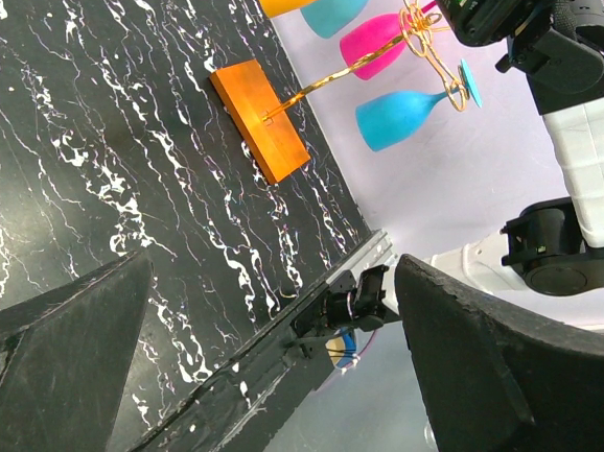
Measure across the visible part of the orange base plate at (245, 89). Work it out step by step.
True span ≈ 21.0 cm
Edges: (231, 66), (291, 172)
Apparent span = √((291 - 231)² + (172 - 66)²) = 122 px
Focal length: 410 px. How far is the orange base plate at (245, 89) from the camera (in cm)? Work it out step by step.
Distance = focal length · true span / apparent span = 410 · 21.0 / 122 = 70.6 cm
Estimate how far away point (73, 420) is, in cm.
9.3
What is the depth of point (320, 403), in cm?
64.8
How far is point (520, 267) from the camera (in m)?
0.45
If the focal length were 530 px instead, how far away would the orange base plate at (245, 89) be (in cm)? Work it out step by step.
Distance = focal length · true span / apparent span = 530 · 21.0 / 122 = 91.2 cm
